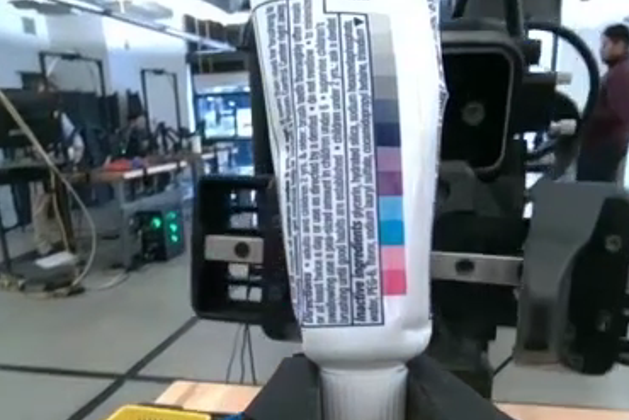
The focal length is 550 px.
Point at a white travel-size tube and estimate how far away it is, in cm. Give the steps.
Position in the image: (345, 19)
Opposite edges: (283, 222), (433, 213)
Apparent size = sqrt((433 - 283)^2 + (222 - 213)^2) = 150 px
Actual size ≈ 2.5 cm
Distance = focal length * actual size / apparent size = 550 * 2.5 / 150 = 9.2 cm
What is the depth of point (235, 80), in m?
5.38
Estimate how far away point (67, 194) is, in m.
4.24
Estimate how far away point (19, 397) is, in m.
2.54
